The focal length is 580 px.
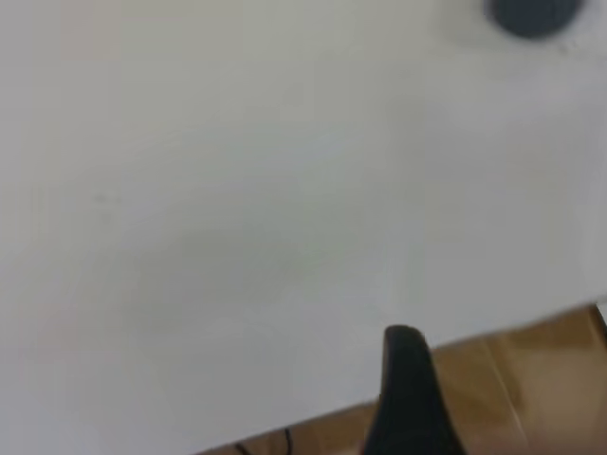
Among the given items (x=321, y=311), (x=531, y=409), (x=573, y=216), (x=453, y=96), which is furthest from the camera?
(x=531, y=409)

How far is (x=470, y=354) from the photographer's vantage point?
3.854 feet

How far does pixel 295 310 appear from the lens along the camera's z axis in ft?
1.60

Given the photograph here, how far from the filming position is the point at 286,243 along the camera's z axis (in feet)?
1.68

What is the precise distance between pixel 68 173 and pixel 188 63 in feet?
0.53

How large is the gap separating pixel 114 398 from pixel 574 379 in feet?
3.03

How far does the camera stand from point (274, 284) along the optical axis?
49.7cm

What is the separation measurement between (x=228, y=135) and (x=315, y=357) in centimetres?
22.9

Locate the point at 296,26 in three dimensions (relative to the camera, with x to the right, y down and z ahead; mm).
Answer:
(-14, -218, 610)

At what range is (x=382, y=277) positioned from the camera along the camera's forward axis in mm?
501

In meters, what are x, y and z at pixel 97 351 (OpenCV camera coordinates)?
(-0.172, 0.094, 0.472)

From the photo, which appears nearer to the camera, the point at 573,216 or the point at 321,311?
the point at 321,311

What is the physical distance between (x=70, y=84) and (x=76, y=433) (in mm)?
332

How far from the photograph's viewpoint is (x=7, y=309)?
48.5 centimetres

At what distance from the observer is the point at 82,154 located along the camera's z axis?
546mm

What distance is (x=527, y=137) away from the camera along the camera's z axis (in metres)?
0.56

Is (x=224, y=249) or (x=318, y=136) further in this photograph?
(x=318, y=136)
